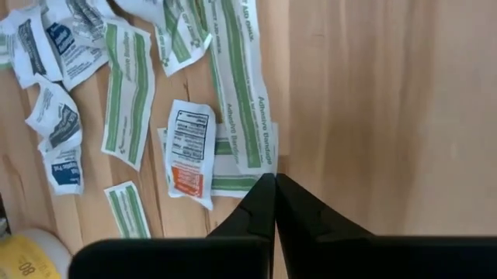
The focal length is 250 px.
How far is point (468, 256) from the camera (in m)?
0.036
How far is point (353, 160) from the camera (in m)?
0.109
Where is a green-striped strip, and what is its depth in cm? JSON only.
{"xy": [111, 35], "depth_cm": 13.9}
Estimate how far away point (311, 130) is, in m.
0.114
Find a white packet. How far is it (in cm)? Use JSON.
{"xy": [192, 116], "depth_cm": 13.6}
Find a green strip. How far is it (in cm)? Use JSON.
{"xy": [235, 37], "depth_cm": 11.9}
